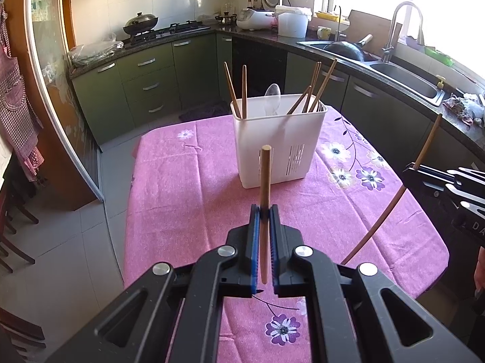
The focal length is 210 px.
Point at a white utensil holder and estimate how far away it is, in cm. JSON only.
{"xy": [292, 135], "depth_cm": 32.0}
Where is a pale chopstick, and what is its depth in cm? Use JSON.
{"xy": [235, 104], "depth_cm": 31.0}
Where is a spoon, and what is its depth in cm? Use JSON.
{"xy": [271, 104], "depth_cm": 33.5}
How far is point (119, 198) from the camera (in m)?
1.16
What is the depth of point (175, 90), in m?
1.64
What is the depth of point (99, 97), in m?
1.19
